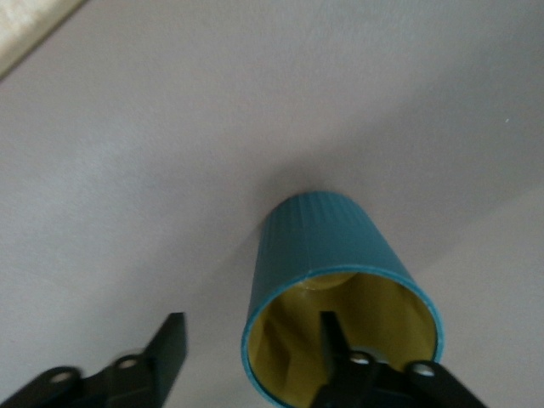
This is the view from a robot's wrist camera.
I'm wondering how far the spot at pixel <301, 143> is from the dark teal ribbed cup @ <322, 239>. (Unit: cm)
It's about 7.5 cm.

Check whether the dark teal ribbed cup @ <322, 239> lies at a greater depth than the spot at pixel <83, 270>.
No.

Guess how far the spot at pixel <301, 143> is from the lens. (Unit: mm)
That's 198 mm.

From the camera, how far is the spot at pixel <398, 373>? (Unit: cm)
Estimated at 11.0 cm.

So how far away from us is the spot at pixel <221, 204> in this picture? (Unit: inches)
8.4 in, roughly.

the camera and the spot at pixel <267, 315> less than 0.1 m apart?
No.

